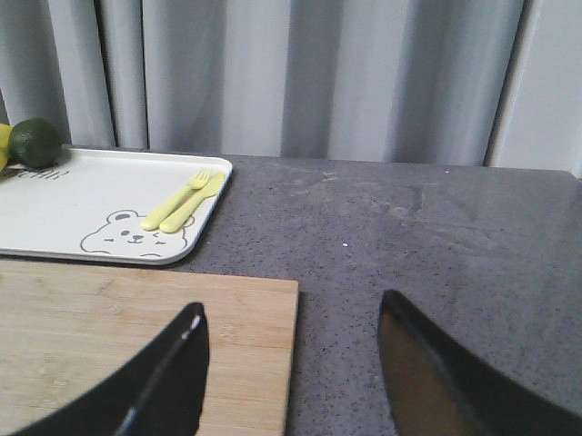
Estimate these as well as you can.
(1) If I'm looking through this camera, how far away is the point at (x=471, y=275)? [centimeters] Number only.
Solution: 45.9
(2) Say the depth of the point at (x=109, y=161). [centimeters] Number only.
Solution: 68.3
(3) Which has the larger depth value, the point at (x=326, y=16) or the point at (x=220, y=140)?
Solution: point at (x=220, y=140)
(4) how far is the point at (x=272, y=71) from the point at (x=326, y=16) in real life
[centimeters] Number only.
Solution: 11.1
(5) How far is the point at (x=332, y=46) from me, looking through this camera? [centimeters] Number only.
Solution: 66.6
